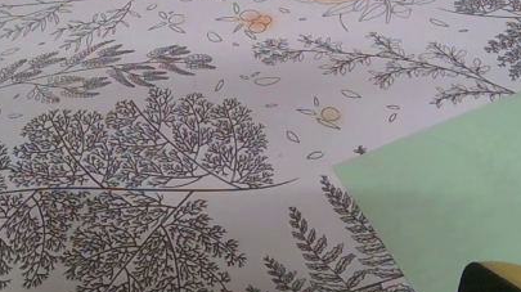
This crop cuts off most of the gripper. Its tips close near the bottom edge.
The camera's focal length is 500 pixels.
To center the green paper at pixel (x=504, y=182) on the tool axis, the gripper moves 11 centimeters to the right and 3 centimeters down.
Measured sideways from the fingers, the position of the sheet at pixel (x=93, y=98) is 5 centimeters to the left.
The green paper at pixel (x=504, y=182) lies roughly 14 centimeters from the fingertips.
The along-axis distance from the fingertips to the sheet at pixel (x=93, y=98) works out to 14 centimeters.
